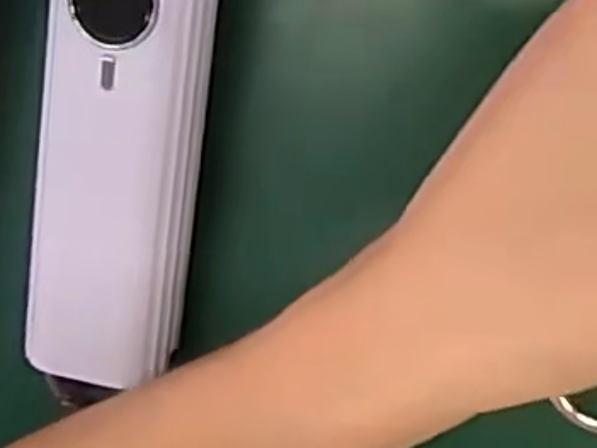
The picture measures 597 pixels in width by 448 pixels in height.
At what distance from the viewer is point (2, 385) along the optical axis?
1.066ft

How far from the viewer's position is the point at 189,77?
0.23 metres

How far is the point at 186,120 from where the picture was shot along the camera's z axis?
233mm

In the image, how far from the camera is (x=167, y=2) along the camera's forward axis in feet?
0.70

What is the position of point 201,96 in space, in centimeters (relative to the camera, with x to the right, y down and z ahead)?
(-2.4, -3.3, 23.6)

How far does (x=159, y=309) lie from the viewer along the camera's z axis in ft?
0.81

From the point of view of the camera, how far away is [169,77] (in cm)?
22.3

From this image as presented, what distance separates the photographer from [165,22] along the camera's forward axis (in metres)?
0.22

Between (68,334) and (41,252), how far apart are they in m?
0.02

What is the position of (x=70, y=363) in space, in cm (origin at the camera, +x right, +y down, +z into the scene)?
(-5.9, 3.5, 25.5)

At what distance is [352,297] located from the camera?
0.19 m

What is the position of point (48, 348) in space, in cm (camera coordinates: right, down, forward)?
(-6.5, 3.1, 25.6)

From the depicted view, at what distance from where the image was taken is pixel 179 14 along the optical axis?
218 mm
